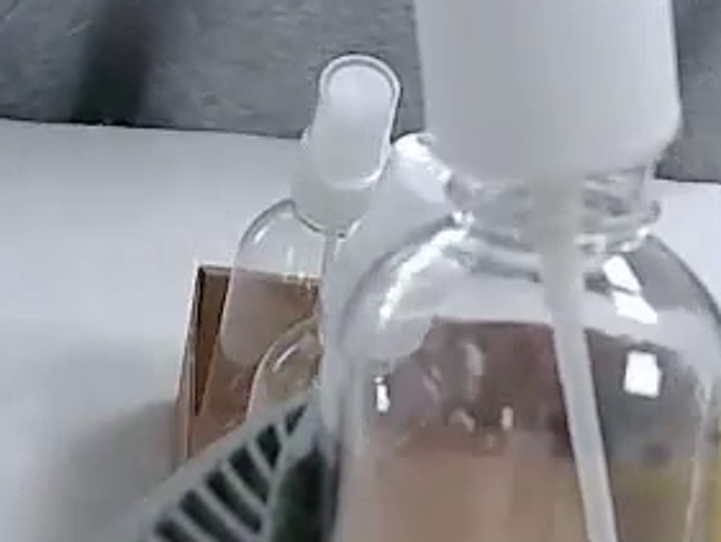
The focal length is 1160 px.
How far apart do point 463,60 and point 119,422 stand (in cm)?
30.7

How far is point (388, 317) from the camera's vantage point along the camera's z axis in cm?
10.7

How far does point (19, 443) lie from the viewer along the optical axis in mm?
366

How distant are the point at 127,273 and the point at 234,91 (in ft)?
0.40

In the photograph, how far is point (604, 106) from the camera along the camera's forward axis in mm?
88

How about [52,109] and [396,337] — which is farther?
[52,109]

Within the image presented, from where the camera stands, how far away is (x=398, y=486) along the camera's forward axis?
4.21 inches

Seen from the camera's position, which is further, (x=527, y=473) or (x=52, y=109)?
(x=52, y=109)

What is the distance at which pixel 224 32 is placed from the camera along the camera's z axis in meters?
0.51

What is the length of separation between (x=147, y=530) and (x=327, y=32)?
42.6cm

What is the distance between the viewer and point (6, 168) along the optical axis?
48.4 centimetres

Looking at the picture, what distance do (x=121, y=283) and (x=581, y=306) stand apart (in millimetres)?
353

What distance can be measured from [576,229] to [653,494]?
0.03 meters

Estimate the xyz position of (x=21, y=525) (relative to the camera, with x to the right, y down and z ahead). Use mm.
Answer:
(-93, 70, 341)

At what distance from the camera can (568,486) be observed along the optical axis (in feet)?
0.33

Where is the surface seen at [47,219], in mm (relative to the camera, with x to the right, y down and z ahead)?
(-119, -20, 459)

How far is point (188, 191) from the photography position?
1.600 ft

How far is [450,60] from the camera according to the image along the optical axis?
0.09m

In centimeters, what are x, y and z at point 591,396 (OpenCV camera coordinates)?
(2.0, 1.1, 9.9)
